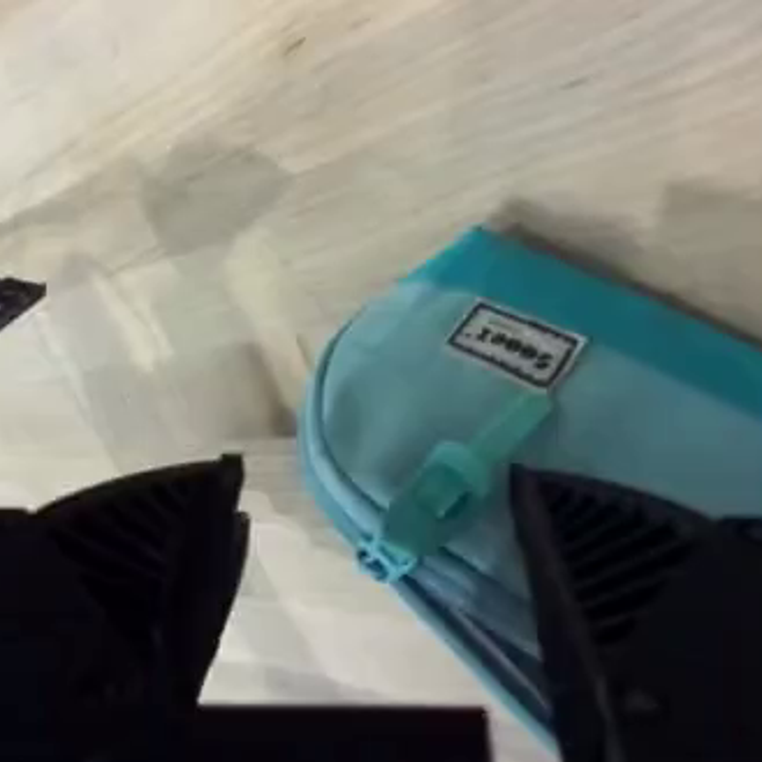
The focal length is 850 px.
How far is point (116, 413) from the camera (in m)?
0.474
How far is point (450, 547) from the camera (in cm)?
21.4
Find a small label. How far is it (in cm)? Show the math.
Position in the image: (499, 336)
Edges: (460, 325), (569, 365)
Span in pixels = √((569 − 460)² + (365 − 325)²) = 116 px
Physical span ≈ 3.3 cm
Distance from the camera = focal length × physical span / span in pixels = 850 × 3.3 / 116 = 24.2 cm
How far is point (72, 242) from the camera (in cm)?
42.9
